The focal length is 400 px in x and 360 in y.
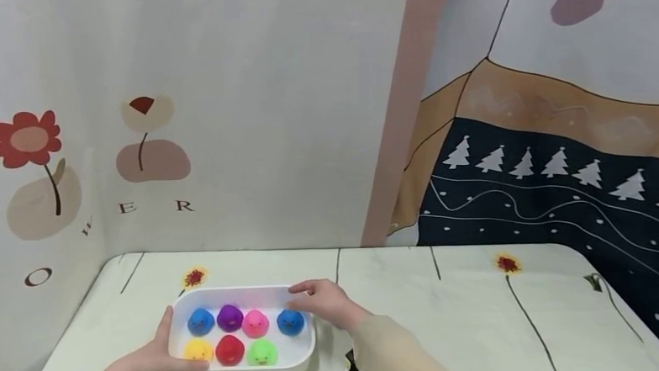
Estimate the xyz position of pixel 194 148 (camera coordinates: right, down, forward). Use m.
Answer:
(-0.246, -0.074, 0.694)

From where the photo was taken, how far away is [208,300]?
28.21 inches

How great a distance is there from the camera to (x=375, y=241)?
871mm

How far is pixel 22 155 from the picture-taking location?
0.524 metres

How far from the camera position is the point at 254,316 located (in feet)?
2.252

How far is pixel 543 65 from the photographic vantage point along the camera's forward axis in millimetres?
642

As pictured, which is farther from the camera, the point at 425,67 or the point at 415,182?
the point at 415,182

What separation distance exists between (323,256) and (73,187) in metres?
0.508

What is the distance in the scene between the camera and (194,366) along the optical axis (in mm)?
571

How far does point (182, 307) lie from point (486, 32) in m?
0.701

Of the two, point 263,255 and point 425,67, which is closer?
point 425,67

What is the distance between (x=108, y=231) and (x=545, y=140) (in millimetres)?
865

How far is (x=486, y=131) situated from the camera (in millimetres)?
730

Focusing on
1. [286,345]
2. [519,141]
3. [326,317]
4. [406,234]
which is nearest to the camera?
[326,317]

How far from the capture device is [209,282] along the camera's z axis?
786 millimetres

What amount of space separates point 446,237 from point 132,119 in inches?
26.43

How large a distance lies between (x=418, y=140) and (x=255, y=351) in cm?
47.1

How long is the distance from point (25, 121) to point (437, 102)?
24.98 inches

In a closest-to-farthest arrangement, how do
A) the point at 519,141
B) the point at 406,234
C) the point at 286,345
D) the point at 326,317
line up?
the point at 326,317 → the point at 286,345 → the point at 519,141 → the point at 406,234

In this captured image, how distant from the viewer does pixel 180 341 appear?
670 millimetres

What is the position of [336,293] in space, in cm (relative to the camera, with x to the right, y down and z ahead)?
(0.8, 17.8, 61.1)

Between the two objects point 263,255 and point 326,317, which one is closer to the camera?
point 326,317

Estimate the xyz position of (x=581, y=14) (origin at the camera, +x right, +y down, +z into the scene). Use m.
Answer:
(0.353, -0.269, 0.590)
